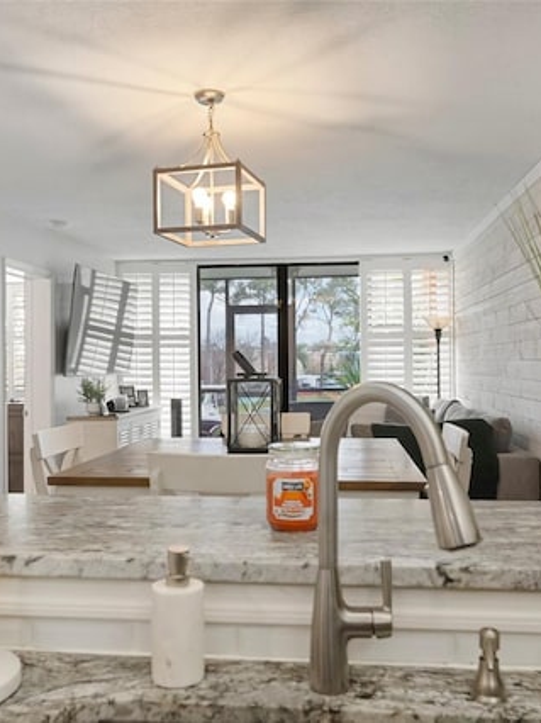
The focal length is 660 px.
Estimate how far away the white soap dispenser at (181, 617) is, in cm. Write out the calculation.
Edge pixels: (177, 545), (177, 688)
Physical size: about 19.3 cm
Size in the image = 688 - 545 = 143 px
Depth = focal length * physical size / size in the image = 660 * 19.3 / 143 = 89.1 cm
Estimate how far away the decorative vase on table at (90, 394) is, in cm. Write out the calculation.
Edge pixels: (92, 377), (92, 414)
Physical size: about 32.7 cm
Size in the image = 414 - 377 = 37 px
Depth = focal length * physical size / size in the image = 660 * 32.7 / 37 = 583.3 cm
